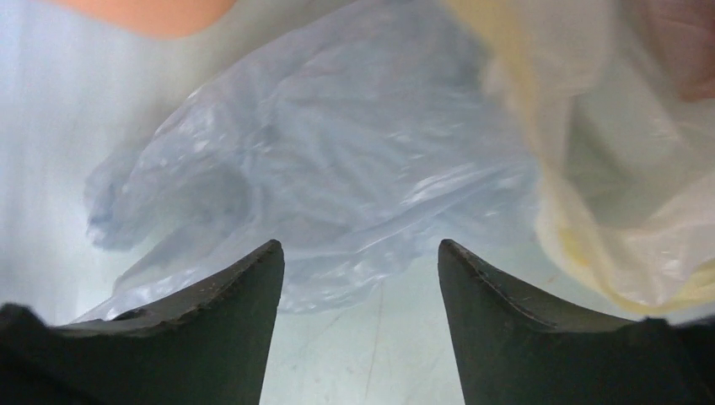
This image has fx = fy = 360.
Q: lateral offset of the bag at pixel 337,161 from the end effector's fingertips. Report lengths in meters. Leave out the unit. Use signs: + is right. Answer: -0.018
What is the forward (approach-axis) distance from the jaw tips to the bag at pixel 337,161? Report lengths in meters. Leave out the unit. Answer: 0.146
